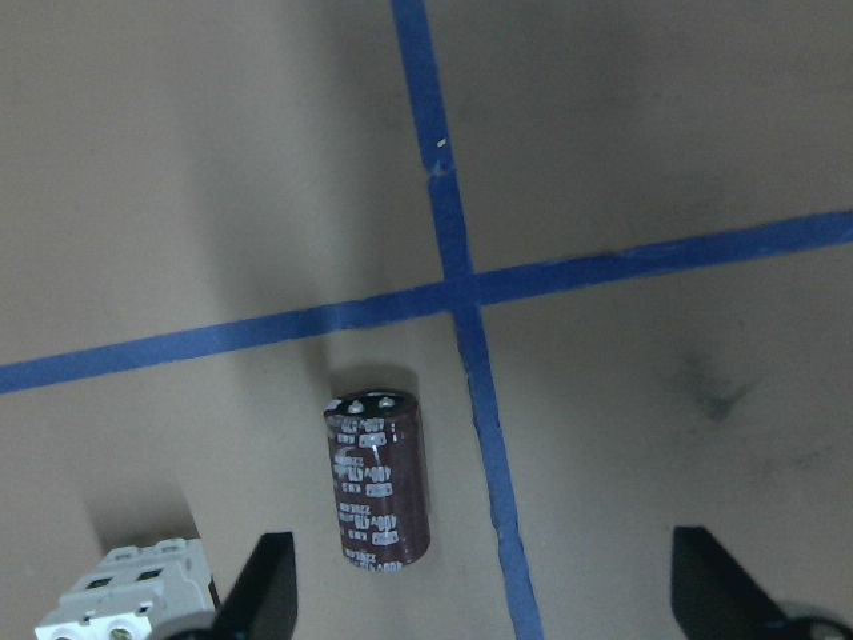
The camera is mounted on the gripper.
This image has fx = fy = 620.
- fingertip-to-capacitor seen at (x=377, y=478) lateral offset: 28 millimetres left
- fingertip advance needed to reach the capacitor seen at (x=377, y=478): 28 millimetres
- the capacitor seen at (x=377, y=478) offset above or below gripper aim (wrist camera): 7 millimetres up
